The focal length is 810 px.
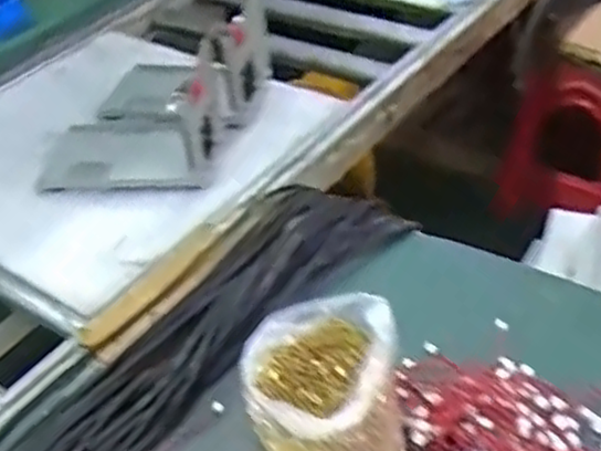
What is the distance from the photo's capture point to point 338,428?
2.396 feet

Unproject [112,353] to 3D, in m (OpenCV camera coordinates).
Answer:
(-0.226, 0.153, 0.954)

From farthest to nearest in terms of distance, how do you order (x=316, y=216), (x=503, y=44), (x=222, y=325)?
(x=503, y=44)
(x=316, y=216)
(x=222, y=325)

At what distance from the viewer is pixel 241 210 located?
1.14m

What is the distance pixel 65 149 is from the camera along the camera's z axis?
1.28 m

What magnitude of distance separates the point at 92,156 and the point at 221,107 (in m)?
0.23

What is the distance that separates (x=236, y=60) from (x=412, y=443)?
27.76 inches

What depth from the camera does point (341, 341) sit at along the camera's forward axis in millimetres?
835

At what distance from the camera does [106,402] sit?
2.919 ft

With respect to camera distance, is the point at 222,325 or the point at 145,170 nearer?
the point at 222,325

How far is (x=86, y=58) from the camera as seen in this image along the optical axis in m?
1.64

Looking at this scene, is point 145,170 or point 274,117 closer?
point 145,170

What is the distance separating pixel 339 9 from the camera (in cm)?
176.7

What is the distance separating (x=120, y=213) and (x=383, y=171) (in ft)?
4.73

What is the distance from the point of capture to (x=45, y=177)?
1202mm

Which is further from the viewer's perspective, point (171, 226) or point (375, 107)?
point (375, 107)

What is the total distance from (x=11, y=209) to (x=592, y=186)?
4.589 ft

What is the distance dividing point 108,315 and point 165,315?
0.07m

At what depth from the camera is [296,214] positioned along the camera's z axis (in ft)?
3.71

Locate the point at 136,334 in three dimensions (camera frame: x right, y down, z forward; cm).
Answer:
(-20.3, 13.4, 98.5)

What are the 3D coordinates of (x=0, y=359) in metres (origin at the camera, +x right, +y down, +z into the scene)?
(-0.484, 0.216, 1.279)

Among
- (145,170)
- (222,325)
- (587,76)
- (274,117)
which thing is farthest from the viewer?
(587,76)

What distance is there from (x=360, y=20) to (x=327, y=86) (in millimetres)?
190
